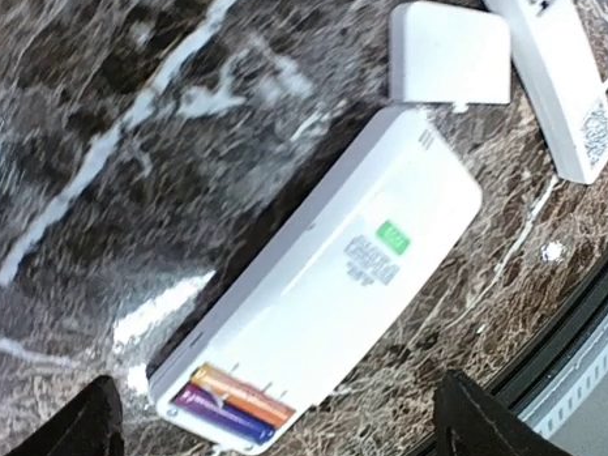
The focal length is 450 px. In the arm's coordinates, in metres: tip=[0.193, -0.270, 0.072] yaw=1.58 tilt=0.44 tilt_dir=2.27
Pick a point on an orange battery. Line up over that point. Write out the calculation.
Orange battery: pixel (215, 382)
Spot straight below the gripper: (231, 317)
Error right in the picture ≈ -0.006 m
Error up in the picture ≈ -0.025 m
Picture right, in the arm's axes = (cos(yaw), sin(yaw)) = (cos(1.58), sin(1.58)) = (-0.009, 1.000)
Picture up, in the arm's axes = (-sin(yaw), cos(yaw)) = (-1.000, -0.009)
Move = error right × picture right + error up × picture up = -0.006 × (-0.009, 1.000) + (-0.025) × (-1.000, -0.009) = (0.025, -0.006) m
Target = tip + move = (0.193, -0.270) + (0.025, -0.006) = (0.218, -0.276) m
Distance to move = √(0.025² + (-0.006)²) = 0.026 m
Already lined up (within 0.02 m)? 0.026 ≥ 0.02, so no
